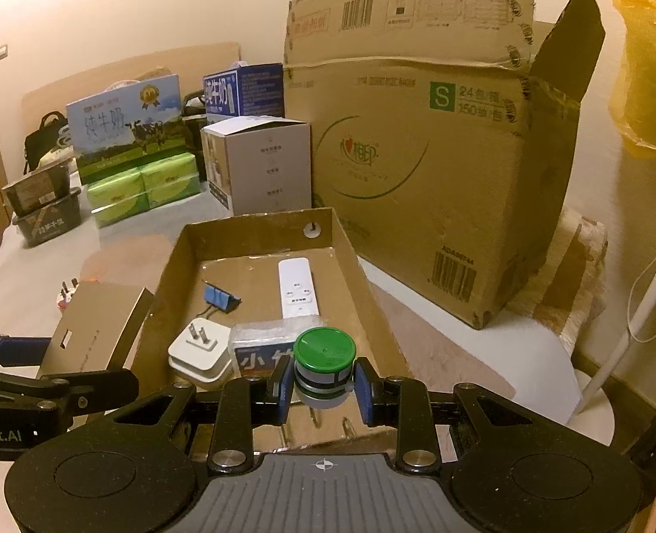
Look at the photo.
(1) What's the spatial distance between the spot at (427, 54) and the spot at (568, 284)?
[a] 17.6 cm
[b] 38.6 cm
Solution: b
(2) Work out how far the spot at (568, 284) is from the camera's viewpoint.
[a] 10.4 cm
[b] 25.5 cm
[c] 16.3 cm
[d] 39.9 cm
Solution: d
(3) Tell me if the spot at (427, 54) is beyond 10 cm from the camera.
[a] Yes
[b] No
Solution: a
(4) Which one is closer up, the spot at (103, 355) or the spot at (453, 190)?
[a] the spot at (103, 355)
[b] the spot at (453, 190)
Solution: a
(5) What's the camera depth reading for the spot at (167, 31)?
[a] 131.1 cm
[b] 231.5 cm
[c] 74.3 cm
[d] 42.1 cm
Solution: a
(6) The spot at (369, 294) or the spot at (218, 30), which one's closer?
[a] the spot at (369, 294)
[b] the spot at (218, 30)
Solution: a
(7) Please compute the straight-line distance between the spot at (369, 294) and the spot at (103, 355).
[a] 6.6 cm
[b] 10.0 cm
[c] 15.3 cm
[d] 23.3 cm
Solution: d
